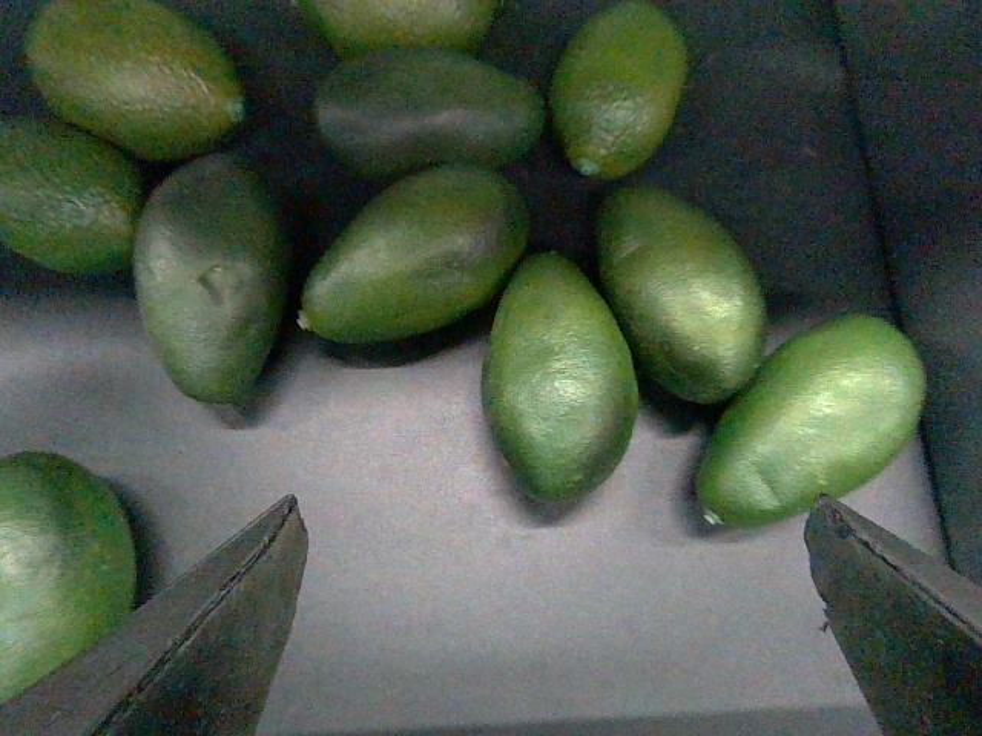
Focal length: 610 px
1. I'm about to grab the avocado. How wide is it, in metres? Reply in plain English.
I'd estimate 0.054 m.
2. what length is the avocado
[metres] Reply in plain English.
Best guess, 0.084 m.
